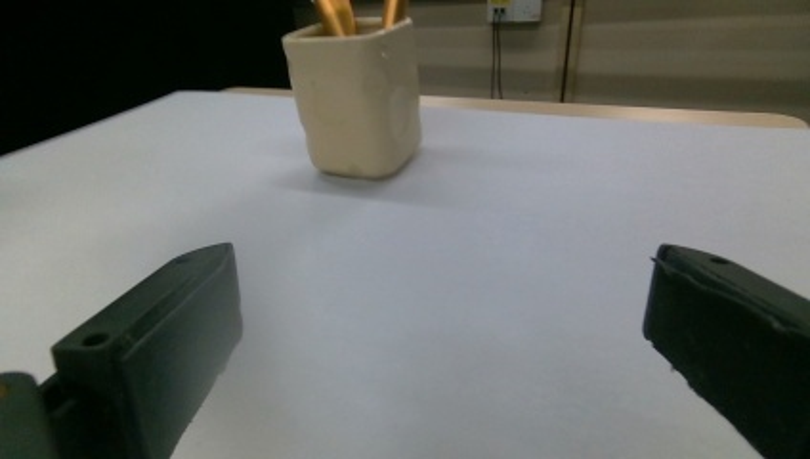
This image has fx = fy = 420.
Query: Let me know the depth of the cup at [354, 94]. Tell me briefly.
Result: The cup at [354, 94] sits 29.1 cm from the camera.
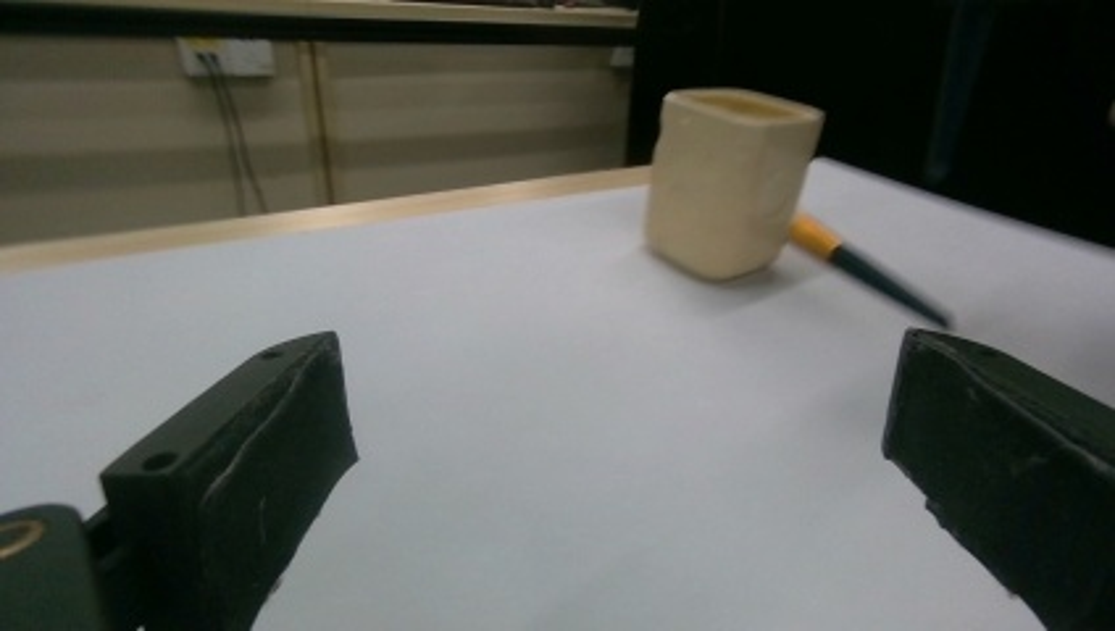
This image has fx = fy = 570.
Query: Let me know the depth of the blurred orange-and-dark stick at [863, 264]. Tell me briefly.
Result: The blurred orange-and-dark stick at [863, 264] sits 40.7 cm from the camera.
